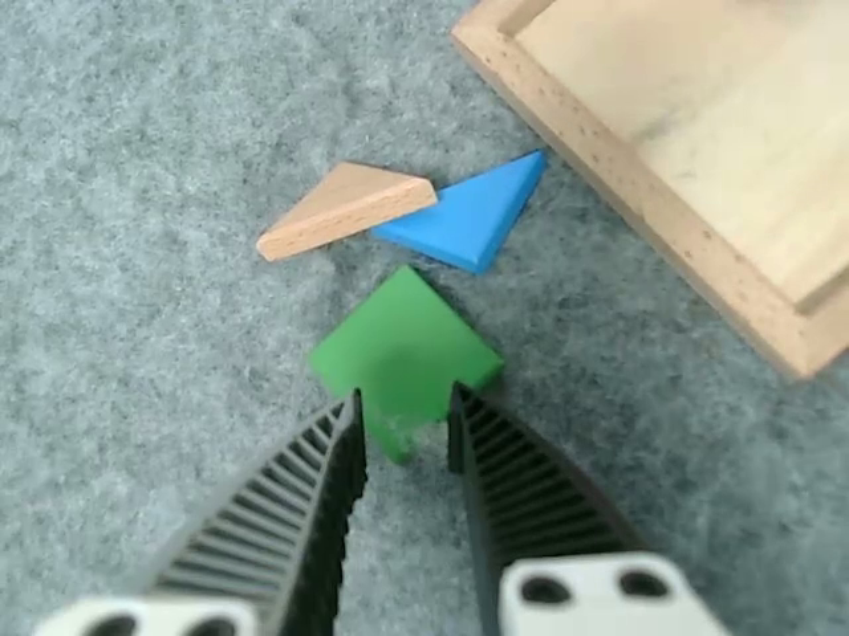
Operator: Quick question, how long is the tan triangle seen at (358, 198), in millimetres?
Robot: 36 mm.
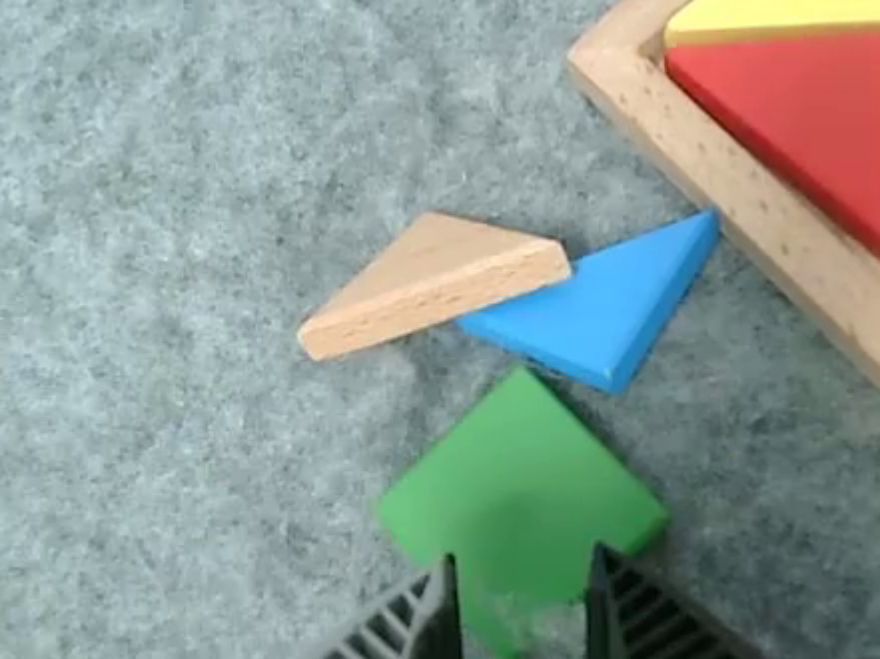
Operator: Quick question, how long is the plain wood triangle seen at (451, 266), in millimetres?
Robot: 37 mm.
